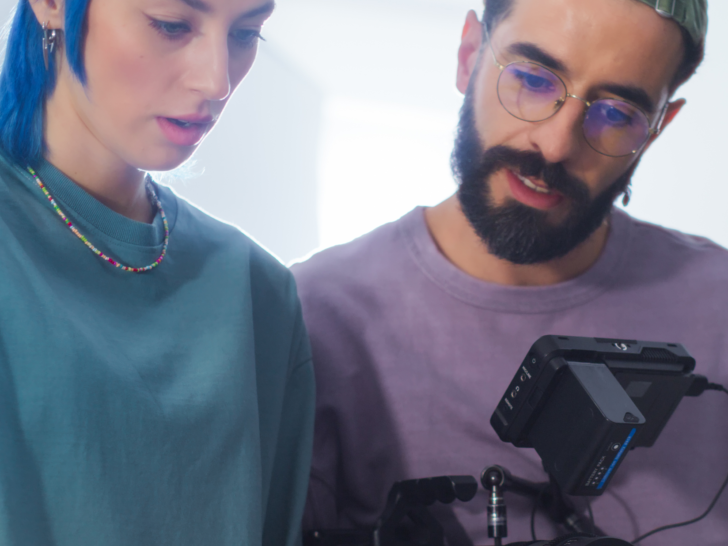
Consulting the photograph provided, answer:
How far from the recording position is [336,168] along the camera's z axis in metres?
2.93

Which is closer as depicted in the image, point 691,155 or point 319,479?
point 319,479

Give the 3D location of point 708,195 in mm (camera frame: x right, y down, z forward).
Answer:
(824, -187, 2870)

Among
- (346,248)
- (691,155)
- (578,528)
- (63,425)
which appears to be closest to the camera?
(63,425)

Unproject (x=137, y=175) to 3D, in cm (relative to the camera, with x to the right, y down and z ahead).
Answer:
(-17, -7, 94)

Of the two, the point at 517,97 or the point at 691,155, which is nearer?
the point at 517,97

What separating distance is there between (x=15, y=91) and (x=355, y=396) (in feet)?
1.33

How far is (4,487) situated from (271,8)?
16.5 inches

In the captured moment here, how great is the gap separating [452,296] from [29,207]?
425 millimetres

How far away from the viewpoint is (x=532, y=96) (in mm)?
1123

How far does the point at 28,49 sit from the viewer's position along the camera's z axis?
928 millimetres

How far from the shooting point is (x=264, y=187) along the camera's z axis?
2932 mm

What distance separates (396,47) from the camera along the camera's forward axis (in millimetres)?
2989

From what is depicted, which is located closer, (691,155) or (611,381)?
(611,381)

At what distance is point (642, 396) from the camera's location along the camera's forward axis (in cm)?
93

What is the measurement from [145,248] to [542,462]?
1.16ft

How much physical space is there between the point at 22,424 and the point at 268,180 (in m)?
2.17

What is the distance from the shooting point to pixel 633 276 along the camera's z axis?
3.86 ft

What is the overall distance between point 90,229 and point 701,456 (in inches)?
22.9

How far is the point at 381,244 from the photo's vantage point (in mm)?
1213

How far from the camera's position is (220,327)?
0.94 meters

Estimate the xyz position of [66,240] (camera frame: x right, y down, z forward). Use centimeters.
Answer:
(-20, -2, 88)

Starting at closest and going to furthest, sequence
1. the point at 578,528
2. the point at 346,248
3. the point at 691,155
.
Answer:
1. the point at 578,528
2. the point at 346,248
3. the point at 691,155
